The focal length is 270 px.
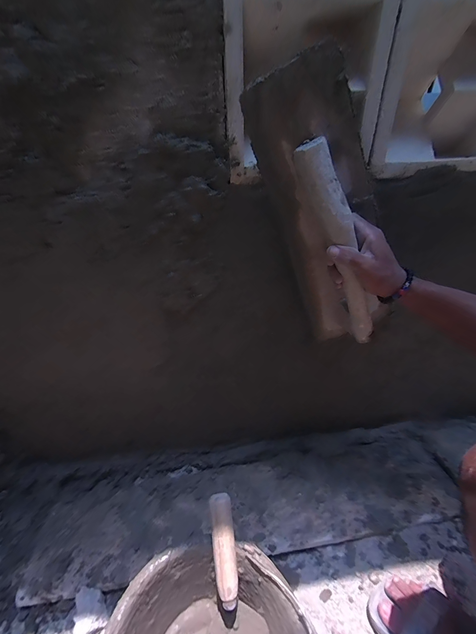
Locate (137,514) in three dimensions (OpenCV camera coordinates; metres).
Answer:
(-0.213, 0.420, 0.572)

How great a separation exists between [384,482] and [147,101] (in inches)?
32.01

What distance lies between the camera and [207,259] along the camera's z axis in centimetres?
43.2

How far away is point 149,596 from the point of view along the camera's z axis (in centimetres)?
37.7

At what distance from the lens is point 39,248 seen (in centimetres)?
40.0

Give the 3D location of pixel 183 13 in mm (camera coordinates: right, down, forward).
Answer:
(-59, -326, 290)

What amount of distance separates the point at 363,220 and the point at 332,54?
183 millimetres

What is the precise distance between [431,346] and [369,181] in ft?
1.17

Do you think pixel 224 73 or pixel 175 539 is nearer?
pixel 224 73

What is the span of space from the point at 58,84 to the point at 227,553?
0.64 metres

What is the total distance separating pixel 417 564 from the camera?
49.7 cm

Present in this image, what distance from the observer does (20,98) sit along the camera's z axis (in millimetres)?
310

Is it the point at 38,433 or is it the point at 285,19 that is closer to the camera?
the point at 285,19

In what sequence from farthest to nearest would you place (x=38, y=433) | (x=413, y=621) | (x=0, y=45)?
(x=38, y=433) > (x=413, y=621) > (x=0, y=45)

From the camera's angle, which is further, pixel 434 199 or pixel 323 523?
pixel 323 523

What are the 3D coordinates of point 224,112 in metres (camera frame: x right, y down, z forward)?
(-0.017, -0.262, 0.345)

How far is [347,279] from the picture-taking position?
398 millimetres

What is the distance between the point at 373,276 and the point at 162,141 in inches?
13.05

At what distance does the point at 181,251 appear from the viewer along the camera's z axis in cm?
42.2

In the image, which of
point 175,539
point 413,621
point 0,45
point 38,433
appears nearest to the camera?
point 0,45

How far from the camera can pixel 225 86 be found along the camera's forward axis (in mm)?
331

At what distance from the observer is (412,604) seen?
44.4 cm

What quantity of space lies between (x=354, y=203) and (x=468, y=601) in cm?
68.1
